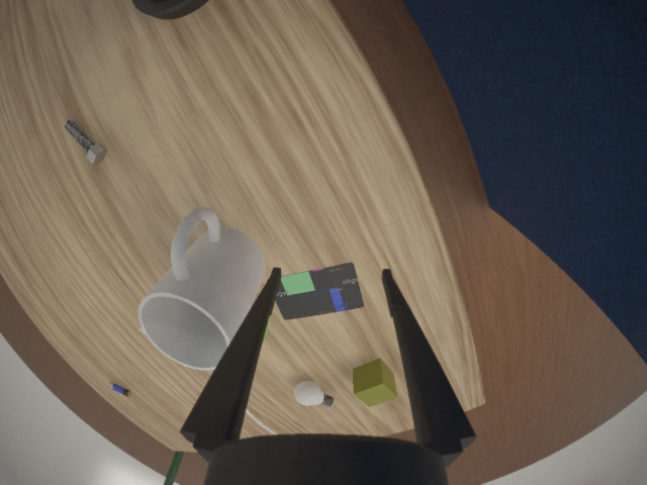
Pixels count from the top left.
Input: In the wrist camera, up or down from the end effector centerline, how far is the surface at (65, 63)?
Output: 0.193 m up
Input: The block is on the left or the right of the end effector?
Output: right
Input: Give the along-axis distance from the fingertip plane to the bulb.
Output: about 0.042 m
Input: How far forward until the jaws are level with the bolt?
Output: about 0.068 m
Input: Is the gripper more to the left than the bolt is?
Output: nope
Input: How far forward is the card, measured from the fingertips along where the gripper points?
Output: about 0.071 m
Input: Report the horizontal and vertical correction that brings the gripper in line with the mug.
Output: 0.082 m to the left and 0.008 m down
